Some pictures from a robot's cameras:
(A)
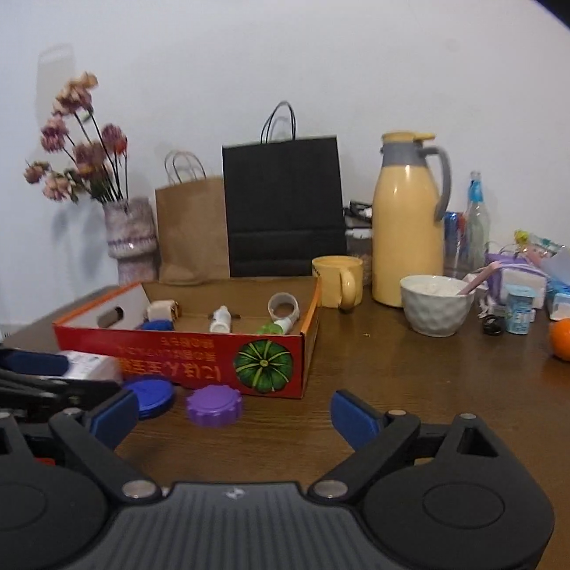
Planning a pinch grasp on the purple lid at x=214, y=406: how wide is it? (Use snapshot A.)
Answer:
About 5.3cm.
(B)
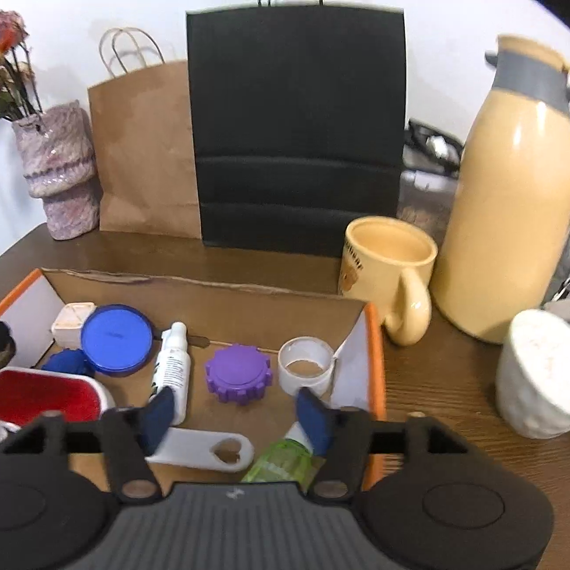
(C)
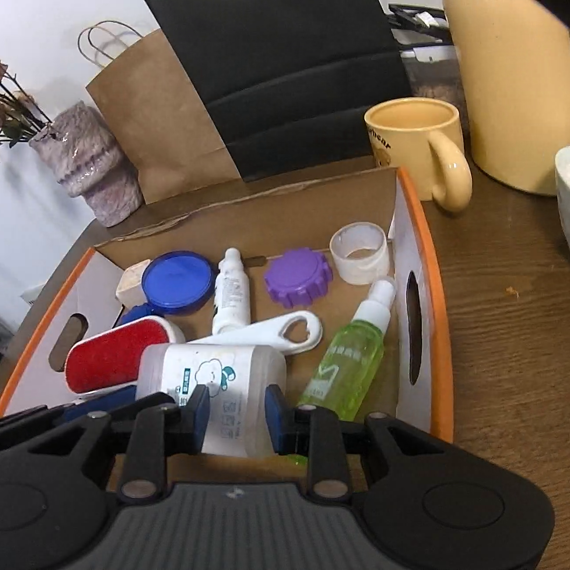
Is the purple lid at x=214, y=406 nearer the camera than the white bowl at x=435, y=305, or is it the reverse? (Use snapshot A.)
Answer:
Going with the purple lid.
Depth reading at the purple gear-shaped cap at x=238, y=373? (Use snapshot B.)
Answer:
Looks like 25.2cm.
